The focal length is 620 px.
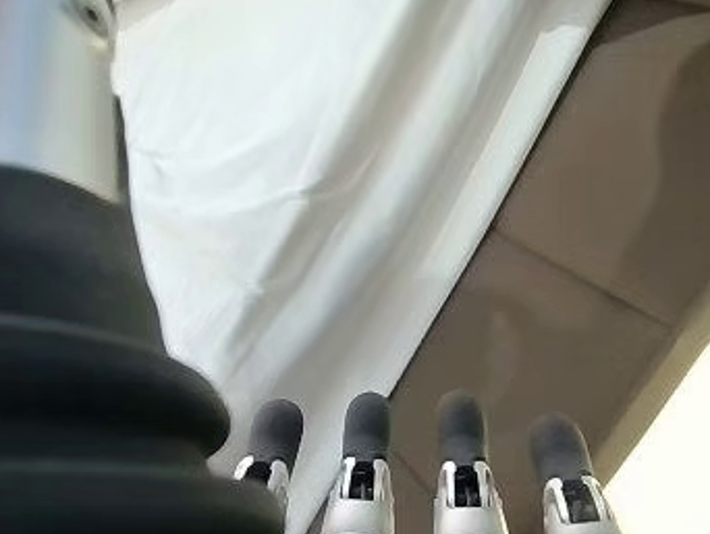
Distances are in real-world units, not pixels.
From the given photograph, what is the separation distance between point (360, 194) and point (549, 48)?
0.612ft

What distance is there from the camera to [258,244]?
510mm

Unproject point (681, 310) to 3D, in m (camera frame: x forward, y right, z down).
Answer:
(0.436, 0.232, 0.032)

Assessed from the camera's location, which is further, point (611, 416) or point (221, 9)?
point (221, 9)

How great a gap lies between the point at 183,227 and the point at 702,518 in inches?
21.65

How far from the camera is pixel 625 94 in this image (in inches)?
19.39

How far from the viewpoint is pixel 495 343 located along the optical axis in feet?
1.69

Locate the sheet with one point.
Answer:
[349, 117]

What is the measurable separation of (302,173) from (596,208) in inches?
9.07

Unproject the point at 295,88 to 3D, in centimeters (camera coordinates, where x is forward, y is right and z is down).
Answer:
(52.5, -4.8, -14.2)

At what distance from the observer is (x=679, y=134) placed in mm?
461

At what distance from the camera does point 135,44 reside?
2.543 feet

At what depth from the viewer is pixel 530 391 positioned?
484mm

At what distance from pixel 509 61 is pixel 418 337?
237 millimetres

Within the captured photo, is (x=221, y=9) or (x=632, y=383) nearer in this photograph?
(x=632, y=383)

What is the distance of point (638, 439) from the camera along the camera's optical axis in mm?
478

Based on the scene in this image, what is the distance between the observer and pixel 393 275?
536mm
